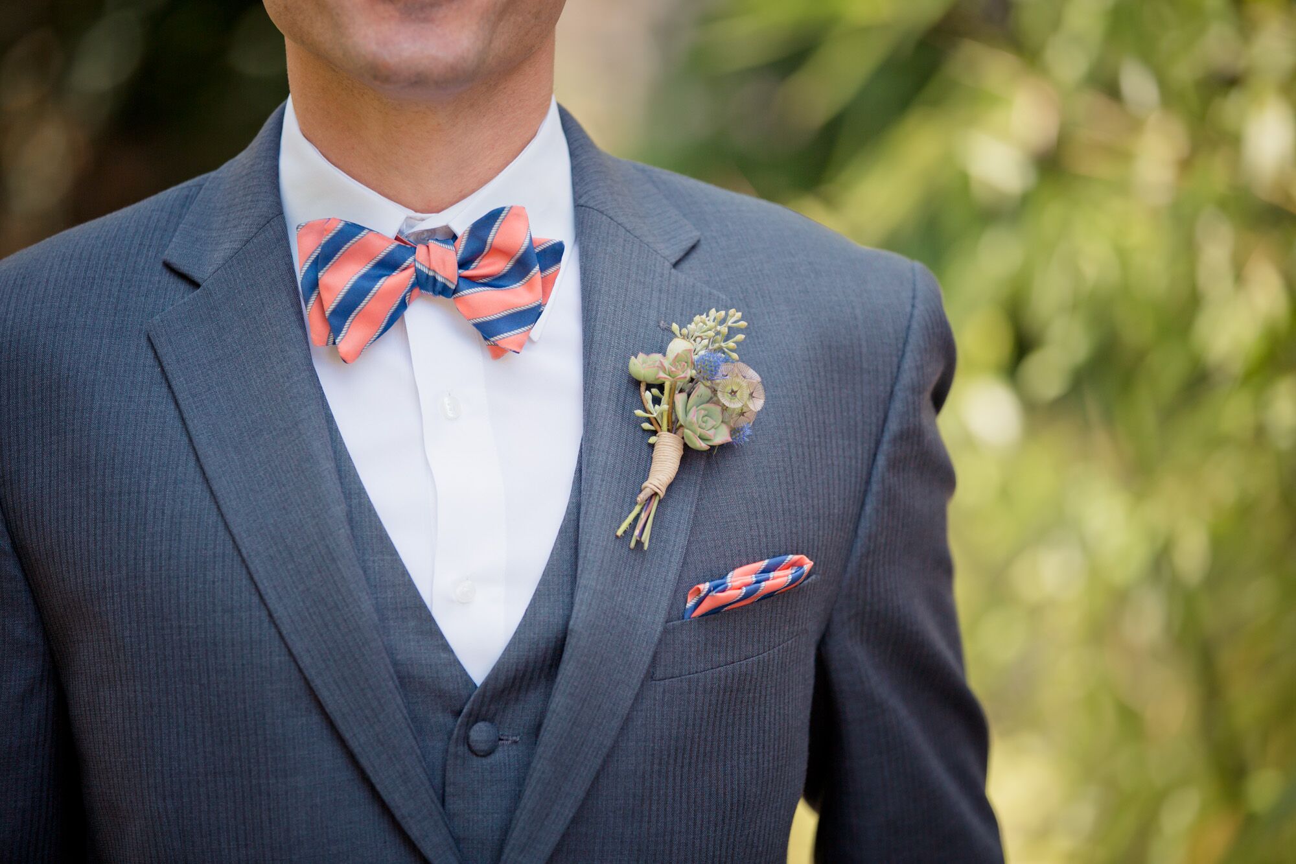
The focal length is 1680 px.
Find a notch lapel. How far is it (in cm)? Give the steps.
Pixel: (610, 487)
Opposite edges: (548, 855), (636, 170)
Apparent size = √((636 - 548)² + (855 - 170)²) = 691 px
Actual size ≈ 31.9 cm
Distance = focal length · actual size / apparent size = 1680 · 31.9 / 691 = 77.6 cm
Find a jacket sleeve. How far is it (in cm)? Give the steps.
Pixel: (899, 649)
Opposite edges: (894, 856), (915, 265)
Apparent size = √((915 - 894)² + (856 - 265)²) = 591 px
Actual size ≈ 30.5 cm
Distance = focal length · actual size / apparent size = 1680 · 30.5 / 591 = 86.7 cm
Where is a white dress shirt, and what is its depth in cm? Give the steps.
Pixel: (460, 400)
Opposite edges: (429, 166), (481, 680)
Apparent size = √((481 - 429)² + (680 - 166)²) = 517 px
Actual size ≈ 24.2 cm
Distance = focal length · actual size / apparent size = 1680 · 24.2 / 517 = 78.6 cm
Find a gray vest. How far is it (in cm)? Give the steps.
Pixel: (442, 688)
Opposite edges: (329, 419), (496, 859)
Apparent size = √((496 - 329)² + (859 - 419)²) = 471 px
Actual size ≈ 21.1 cm
Distance = focal length · actual size / apparent size = 1680 · 21.1 / 471 = 75.3 cm
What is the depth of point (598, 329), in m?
0.800
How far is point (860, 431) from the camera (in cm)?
83.3
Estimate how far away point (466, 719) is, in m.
0.749
